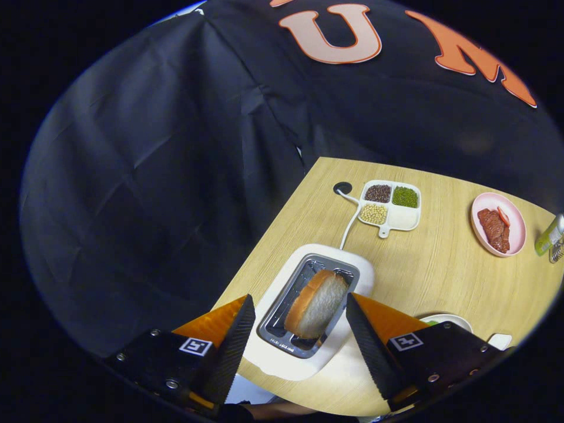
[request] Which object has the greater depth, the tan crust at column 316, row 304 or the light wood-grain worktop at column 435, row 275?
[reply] the light wood-grain worktop
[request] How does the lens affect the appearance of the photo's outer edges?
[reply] The wide-angle lens gives the image a curved, rounded border with dark corners.
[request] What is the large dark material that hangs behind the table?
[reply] It is a dark fabric curtain or cloth backdrop.
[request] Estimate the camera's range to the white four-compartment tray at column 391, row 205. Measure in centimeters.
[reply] 41.7 cm
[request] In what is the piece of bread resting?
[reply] The piece of bread is resting in the slot of a white toaster.
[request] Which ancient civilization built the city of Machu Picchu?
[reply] The Inca civilization built Machu Picchu.
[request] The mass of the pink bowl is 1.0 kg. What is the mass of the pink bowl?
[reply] The mass of the pink bowl is 1.0 kg.
